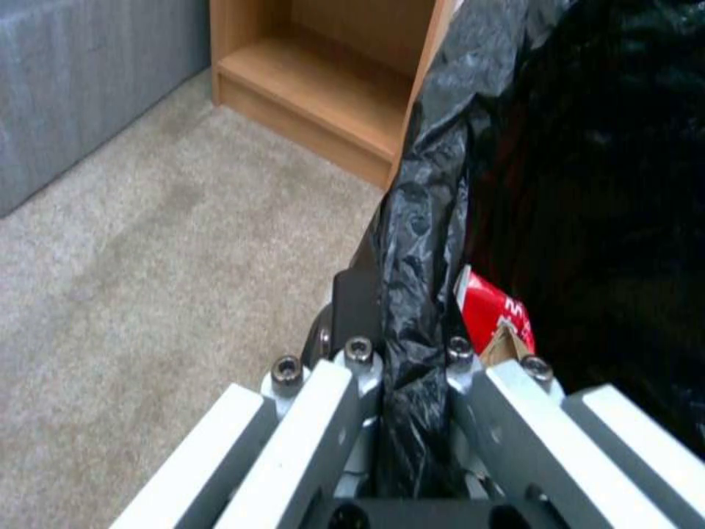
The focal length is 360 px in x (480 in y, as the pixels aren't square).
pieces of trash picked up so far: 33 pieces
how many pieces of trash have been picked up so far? 33 pieces
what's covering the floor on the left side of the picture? beige carpet
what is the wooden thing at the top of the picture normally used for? it's normally used for storing or displaying things like books.
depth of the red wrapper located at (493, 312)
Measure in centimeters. 26.0 cm
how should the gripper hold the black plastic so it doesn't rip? grip it gently and lift slowly
